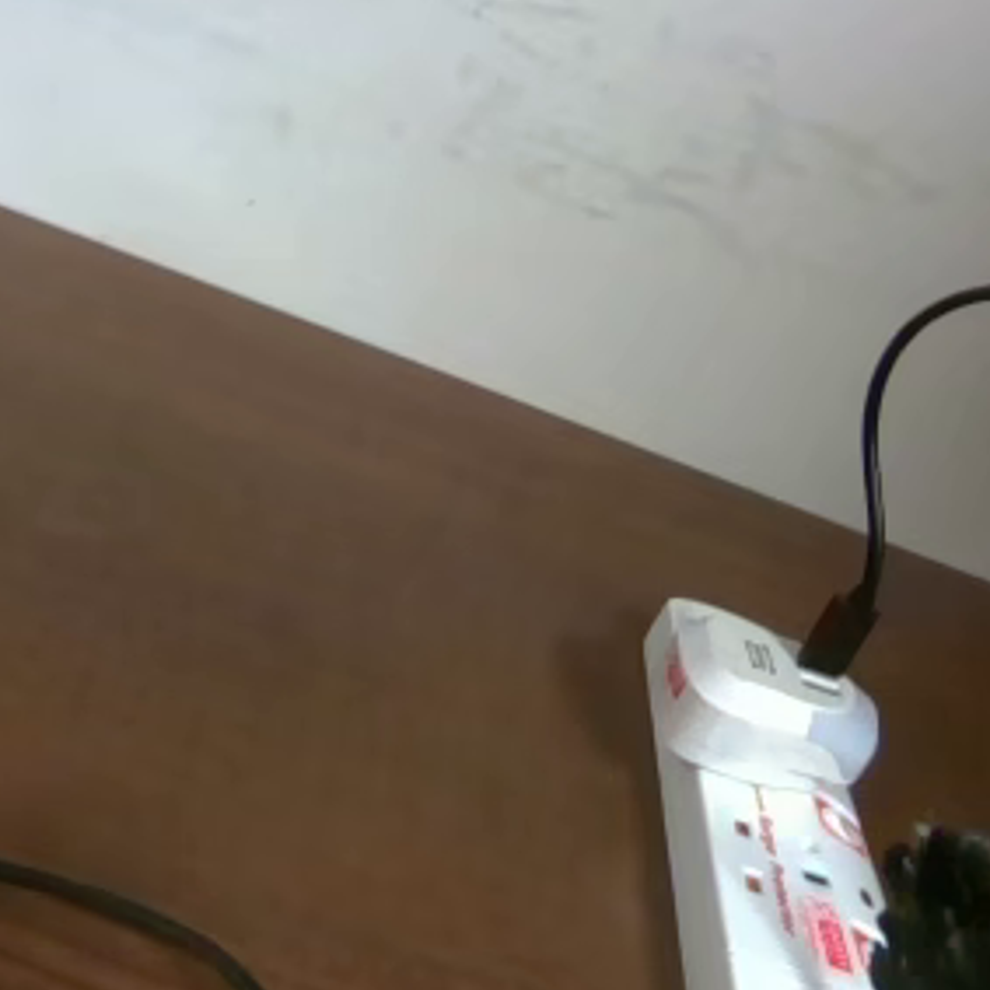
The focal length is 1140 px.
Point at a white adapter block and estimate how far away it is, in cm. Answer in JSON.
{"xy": [771, 732], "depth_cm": 35.9}
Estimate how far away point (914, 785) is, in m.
0.450
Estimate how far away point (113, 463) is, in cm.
44.6
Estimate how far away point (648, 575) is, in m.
0.522
